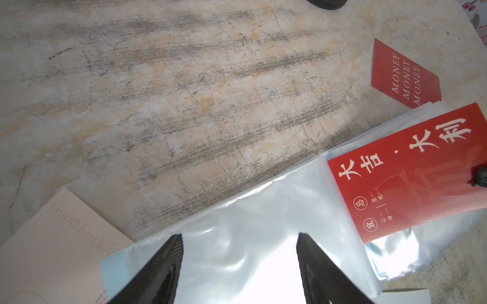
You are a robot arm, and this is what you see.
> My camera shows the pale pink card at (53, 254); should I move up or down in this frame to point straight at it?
down
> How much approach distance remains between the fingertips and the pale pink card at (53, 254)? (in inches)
0.6 inches
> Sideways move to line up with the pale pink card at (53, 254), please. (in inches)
left by 5.4 inches
